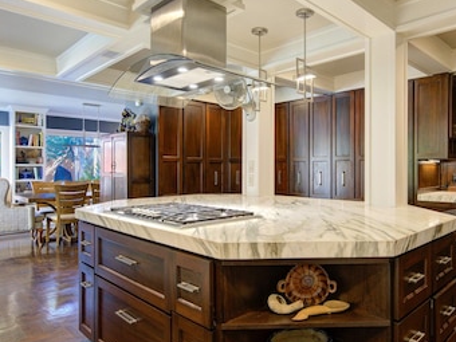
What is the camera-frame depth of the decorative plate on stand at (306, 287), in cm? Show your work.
Edge pixels: (276, 284), (337, 284)
Physical span parallel to the image plane ≈ 25.8 cm
Span in pixels = 337 - 276 = 61 px
Focal length ≈ 350 px
Depth = focal length · physical span / span in pixels = 350 · 25.8 / 61 = 148.0 cm
